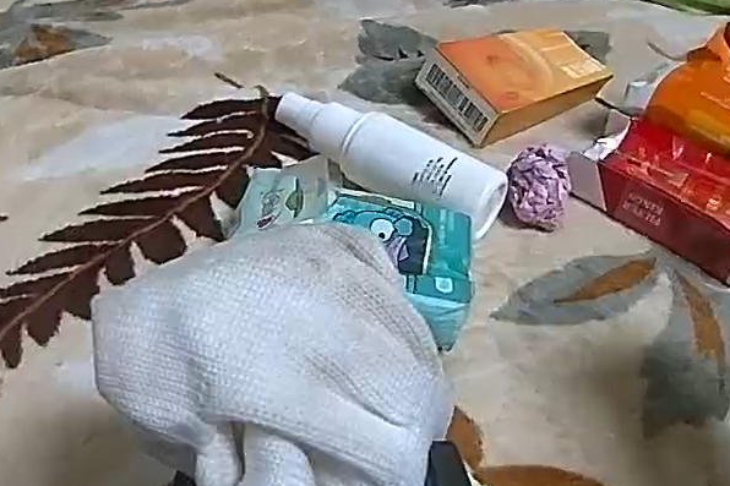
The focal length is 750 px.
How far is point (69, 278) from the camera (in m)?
0.238
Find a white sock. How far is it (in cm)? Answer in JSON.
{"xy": [289, 386], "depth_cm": 9.8}
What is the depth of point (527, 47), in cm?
35.5
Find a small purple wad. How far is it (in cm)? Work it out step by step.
Location: (540, 186)
Edges: (536, 229), (541, 144)
Size in the image = sqrt((541 - 536)^2 + (229 - 144)^2) = 85 px
True size: about 3.4 cm
Distance from the camera = focal length * true size / size in the image = 750 * 3.4 / 85 = 30.0 cm
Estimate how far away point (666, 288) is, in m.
0.271
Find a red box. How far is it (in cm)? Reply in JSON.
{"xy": [681, 196], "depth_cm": 28.2}
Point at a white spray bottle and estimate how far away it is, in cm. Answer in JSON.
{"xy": [399, 159], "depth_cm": 27.7}
